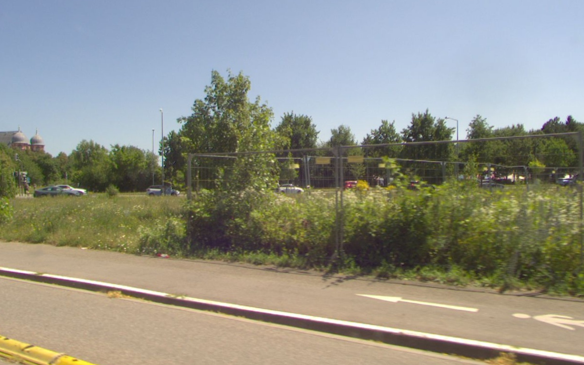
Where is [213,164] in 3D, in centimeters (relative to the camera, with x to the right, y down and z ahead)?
(-299, -65, 1786)

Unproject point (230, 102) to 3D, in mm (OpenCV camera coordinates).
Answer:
(-2243, -2803, 17137)

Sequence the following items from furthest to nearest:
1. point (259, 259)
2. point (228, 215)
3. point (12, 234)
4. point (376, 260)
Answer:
point (12, 234)
point (228, 215)
point (259, 259)
point (376, 260)

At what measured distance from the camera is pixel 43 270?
7872mm

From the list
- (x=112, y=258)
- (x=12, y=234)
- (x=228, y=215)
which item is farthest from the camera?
(x=12, y=234)

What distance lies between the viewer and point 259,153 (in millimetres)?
8920

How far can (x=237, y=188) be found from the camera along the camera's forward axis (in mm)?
9795

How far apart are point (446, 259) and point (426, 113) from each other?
194 ft

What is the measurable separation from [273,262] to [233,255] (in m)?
0.92

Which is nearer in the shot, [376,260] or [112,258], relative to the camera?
[376,260]

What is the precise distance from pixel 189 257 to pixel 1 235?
6.85 m

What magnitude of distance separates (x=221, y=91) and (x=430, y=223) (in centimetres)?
1131

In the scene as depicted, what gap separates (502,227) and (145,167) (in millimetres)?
75845

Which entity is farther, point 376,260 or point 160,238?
point 160,238

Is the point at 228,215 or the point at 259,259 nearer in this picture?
the point at 259,259

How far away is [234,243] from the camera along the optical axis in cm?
940

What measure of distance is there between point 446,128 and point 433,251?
58636 mm

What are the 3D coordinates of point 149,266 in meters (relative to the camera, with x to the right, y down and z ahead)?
(-2.54, 1.42, 8.30)

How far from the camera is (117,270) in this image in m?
7.90

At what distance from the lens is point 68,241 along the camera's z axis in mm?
10995

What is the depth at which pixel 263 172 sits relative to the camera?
31.8 ft

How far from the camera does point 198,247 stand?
942 cm

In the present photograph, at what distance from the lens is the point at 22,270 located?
806 cm
